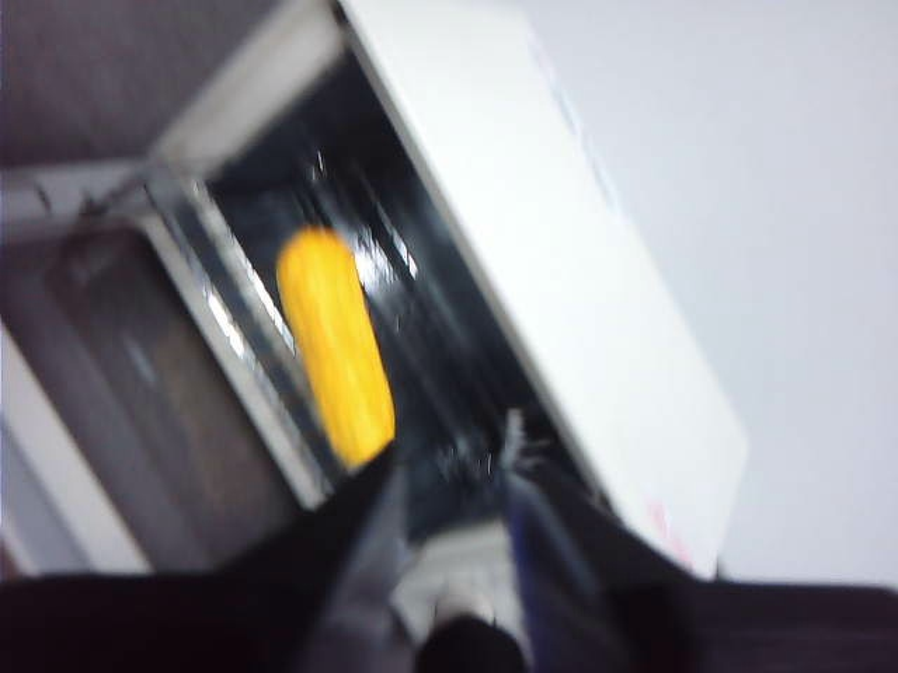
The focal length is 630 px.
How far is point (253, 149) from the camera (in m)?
0.330
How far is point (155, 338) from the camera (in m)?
0.368
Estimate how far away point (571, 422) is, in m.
0.293
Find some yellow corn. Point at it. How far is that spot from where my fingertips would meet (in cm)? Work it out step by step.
Where the fingertips would meet: pixel (459, 456), depth ~ 13.4 cm
Yellow corn: pixel (319, 286), depth ~ 32.2 cm
Ahead = object depth - fingertip depth = 32.2 - 13.4 = 18.8 cm
Right of the fingertips ~ -7.2 cm
Down from the fingertips ~ -5.0 cm
Total distance = sqrt(ahead**2 + right**2 + down**2) = sqrt(18.8**2 + (-7.2)**2 + (-5.0)**2) = 20.7 cm
